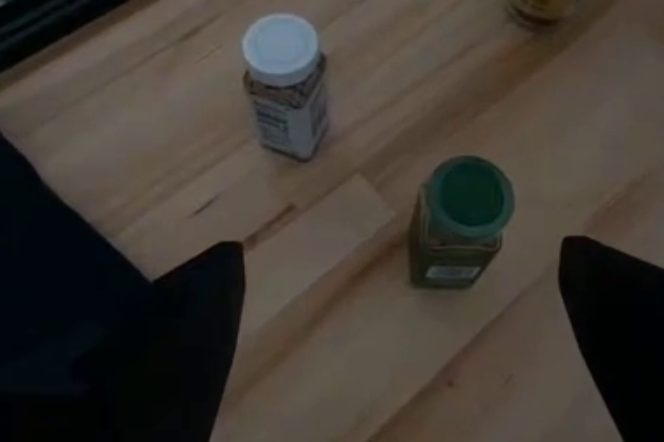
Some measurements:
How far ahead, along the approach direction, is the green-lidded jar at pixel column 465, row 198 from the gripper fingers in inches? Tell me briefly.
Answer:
6.5 inches.
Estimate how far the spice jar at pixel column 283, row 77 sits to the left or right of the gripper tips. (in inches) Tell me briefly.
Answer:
Approximately 2.0 inches left.
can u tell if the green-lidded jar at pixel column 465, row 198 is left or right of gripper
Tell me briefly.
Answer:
Pretty sure it's right.
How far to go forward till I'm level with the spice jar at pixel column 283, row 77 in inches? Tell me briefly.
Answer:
8.9 inches.
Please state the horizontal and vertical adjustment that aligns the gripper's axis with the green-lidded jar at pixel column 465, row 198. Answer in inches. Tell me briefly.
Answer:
Shift 1.8 inches right and 2.3 inches down.
